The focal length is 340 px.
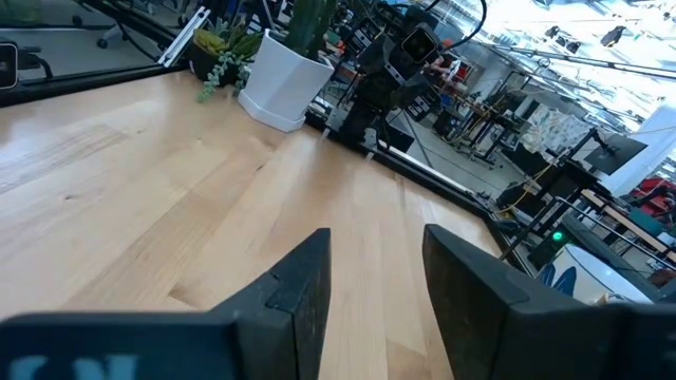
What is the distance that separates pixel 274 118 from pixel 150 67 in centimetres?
21.3

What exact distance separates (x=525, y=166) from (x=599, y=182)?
90.5cm

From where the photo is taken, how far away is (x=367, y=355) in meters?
0.289

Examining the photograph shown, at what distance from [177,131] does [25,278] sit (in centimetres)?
26.5

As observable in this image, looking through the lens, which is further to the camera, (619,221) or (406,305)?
(619,221)

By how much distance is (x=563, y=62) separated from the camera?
4.528m

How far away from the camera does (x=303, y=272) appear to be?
7.3 cm

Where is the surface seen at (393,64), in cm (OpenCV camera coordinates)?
(9.2, -21.0, 56.8)

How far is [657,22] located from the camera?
3.966 meters

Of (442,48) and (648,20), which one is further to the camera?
(648,20)

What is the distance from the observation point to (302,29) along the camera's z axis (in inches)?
23.13

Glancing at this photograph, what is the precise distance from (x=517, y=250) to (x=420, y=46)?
1.406 ft

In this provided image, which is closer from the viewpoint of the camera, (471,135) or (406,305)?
(406,305)

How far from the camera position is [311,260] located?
80 millimetres

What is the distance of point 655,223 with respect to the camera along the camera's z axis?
2382 mm

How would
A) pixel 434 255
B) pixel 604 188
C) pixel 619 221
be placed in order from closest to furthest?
pixel 434 255 < pixel 619 221 < pixel 604 188

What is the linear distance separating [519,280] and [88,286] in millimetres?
252

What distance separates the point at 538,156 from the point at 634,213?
1.344 meters

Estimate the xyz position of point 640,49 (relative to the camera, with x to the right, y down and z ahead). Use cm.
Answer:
(363.7, -170.8, 406.9)

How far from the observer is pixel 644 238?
2319 mm

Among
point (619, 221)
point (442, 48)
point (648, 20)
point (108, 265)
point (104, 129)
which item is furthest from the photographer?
point (648, 20)

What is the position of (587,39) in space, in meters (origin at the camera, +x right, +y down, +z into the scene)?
(3.217, -1.952, 4.352)

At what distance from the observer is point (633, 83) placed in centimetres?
411.6
